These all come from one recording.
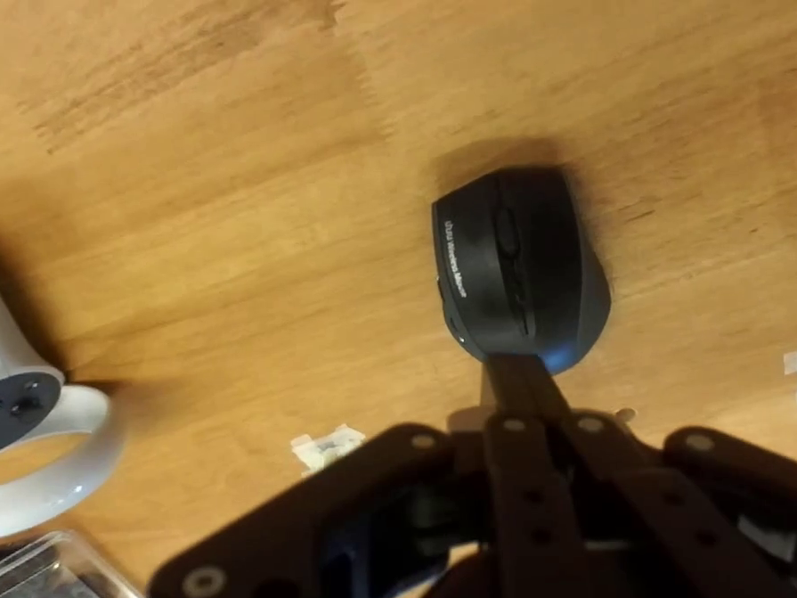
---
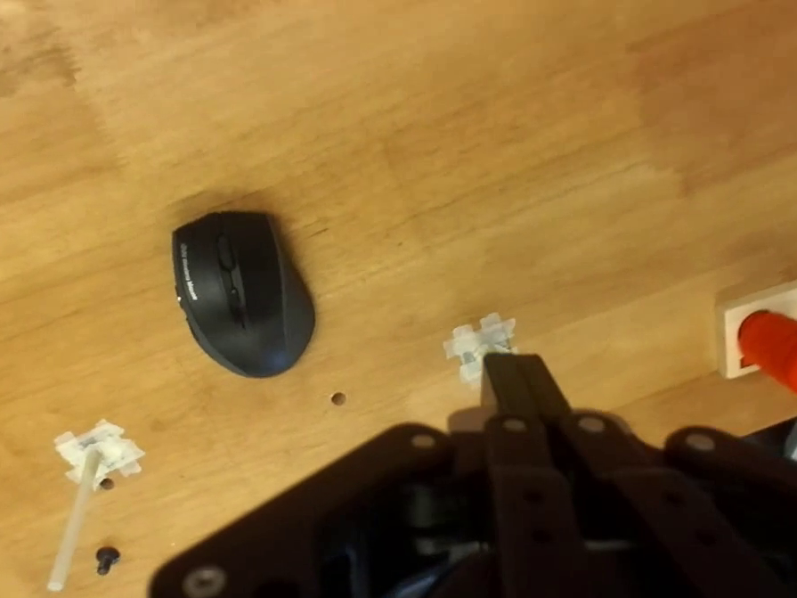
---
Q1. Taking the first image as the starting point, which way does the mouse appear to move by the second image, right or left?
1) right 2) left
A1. 2

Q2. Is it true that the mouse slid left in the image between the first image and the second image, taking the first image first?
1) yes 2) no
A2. 1

